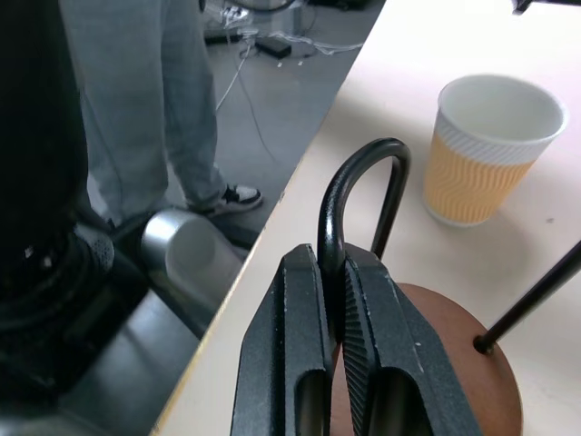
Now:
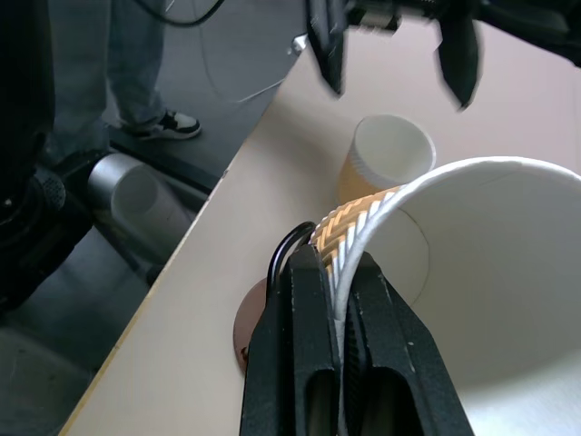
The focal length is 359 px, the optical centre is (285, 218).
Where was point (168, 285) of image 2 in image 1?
[223, 337]
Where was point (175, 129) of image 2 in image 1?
[238, 201]
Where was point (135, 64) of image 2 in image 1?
[193, 143]
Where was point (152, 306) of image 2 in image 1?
[203, 367]
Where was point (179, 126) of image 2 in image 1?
[241, 198]
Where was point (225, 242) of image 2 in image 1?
hidden
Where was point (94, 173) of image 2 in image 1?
[147, 230]
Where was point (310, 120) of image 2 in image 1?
[375, 125]
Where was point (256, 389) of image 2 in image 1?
on the gripper
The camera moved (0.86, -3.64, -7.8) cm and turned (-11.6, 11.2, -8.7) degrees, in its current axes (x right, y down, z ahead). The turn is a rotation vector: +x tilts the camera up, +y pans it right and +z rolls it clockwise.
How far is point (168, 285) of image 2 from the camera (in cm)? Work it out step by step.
Same point in image 1: (223, 337)
Lens distortion: small
Corrected for the turn = (223, 337) rotated by (11.6, -11.2, 8.7) degrees = (139, 249)
Disparity in y = 249 - 285 = -36 px
Pixels from centre = 249 - 218 = 31 px
Depth = (focal length × move down - pixels from centre × move ahead) / disparity = (359 × (-3.64) - 31 × (-7.8)) / (-36) = (-1306.76 - (-241.8)) / (-36) = -1064.96 / (-36) = 29.6 cm
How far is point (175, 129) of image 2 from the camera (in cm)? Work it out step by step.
Same point in image 1: (238, 201)
Lens distortion: small
Corrected for the turn = (238, 201) rotated by (11.6, -11.2, 8.7) degrees = (170, 111)
Disparity in y = 111 - 129 = -18 px
Pixels from centre = 111 - 218 = -107 px
Depth = (focal length × move down - pixels from centre × move ahead) / disparity = (359 × (-3.64) - (-107) × (-7.8)) / (-18) = (-1306.76 - 834.6) / (-18) = -2141.36 / (-18) = 119.0 cm
